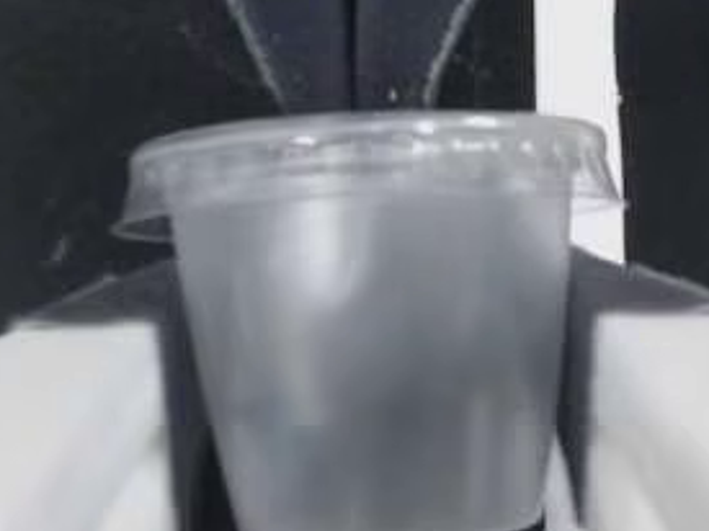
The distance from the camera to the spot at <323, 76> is 130 mm.
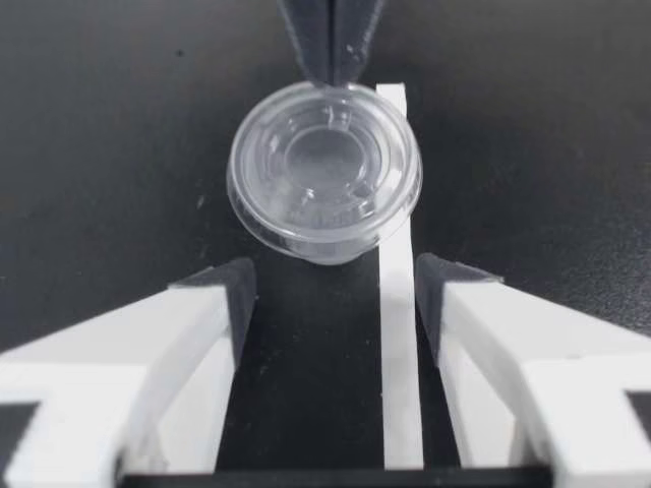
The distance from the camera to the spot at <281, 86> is 192 mm.
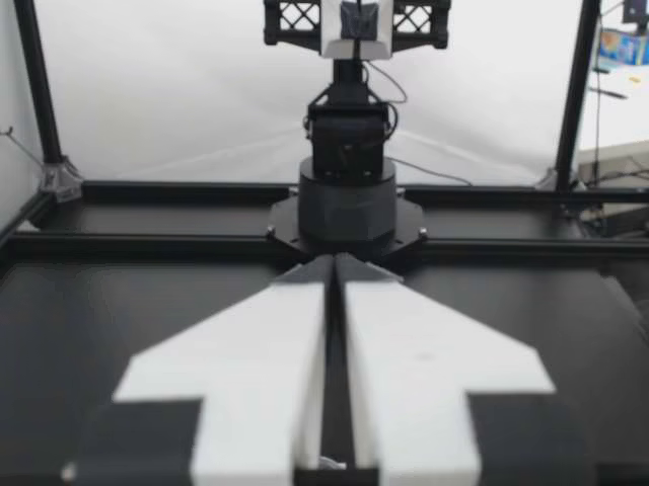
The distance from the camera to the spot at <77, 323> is 653 mm.
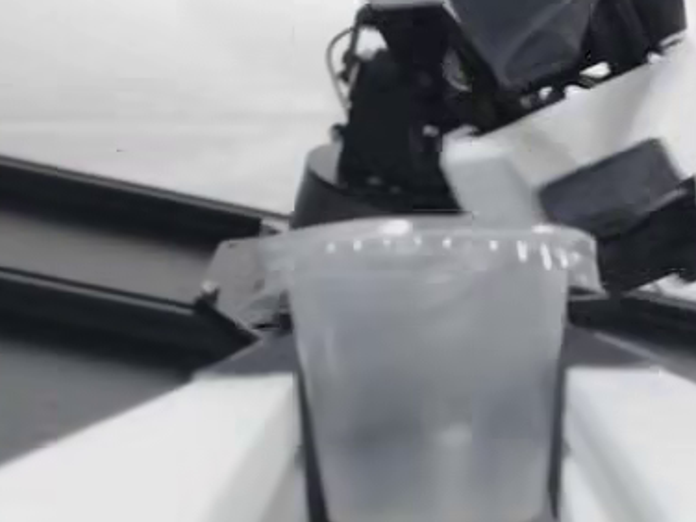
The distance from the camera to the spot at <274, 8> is 875 mm.
